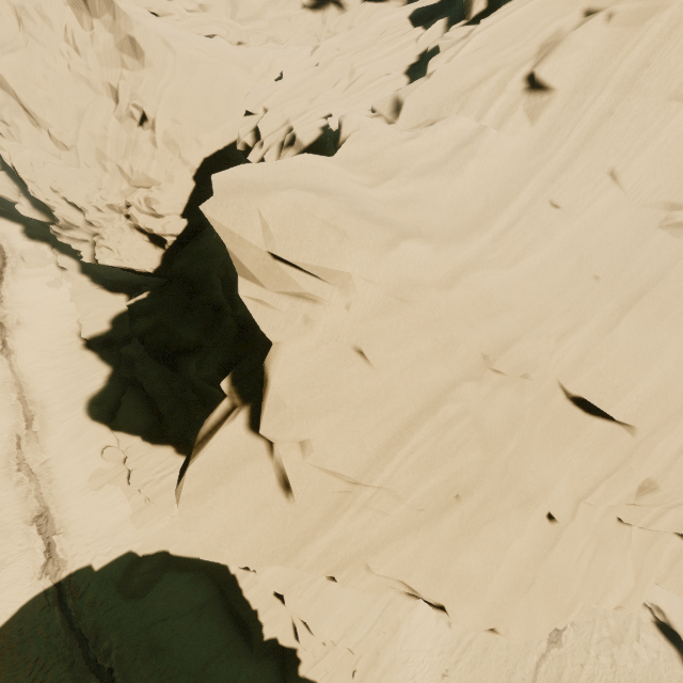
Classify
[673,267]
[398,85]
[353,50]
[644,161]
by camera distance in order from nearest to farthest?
1. [644,161]
2. [673,267]
3. [398,85]
4. [353,50]

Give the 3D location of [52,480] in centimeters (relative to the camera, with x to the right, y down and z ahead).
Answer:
(-1648, 795, 1950)

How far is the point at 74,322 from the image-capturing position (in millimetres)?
24406

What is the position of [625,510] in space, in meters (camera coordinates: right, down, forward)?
(7.18, 4.27, 8.62)

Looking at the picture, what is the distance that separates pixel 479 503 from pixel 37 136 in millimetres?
27857

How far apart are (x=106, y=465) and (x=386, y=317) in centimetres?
2219

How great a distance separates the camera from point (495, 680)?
19.8 meters

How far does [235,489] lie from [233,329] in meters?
5.16

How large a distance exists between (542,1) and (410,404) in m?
11.2

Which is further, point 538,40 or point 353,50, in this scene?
point 353,50

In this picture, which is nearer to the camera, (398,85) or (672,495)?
(672,495)

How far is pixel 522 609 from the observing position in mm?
6922

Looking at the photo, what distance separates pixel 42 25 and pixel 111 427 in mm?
21156

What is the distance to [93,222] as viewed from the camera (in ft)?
69.7

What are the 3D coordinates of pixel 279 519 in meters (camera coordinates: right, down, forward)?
(-1.01, 2.87, 5.51)

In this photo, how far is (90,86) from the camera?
18.5 metres

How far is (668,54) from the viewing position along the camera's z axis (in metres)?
6.67

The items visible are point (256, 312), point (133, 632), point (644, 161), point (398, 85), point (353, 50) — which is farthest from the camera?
point (133, 632)

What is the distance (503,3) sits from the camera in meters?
11.6

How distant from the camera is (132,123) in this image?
1795cm

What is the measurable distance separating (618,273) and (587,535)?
6318 millimetres

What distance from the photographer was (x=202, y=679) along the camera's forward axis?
16906 mm

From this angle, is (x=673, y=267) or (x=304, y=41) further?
(x=304, y=41)
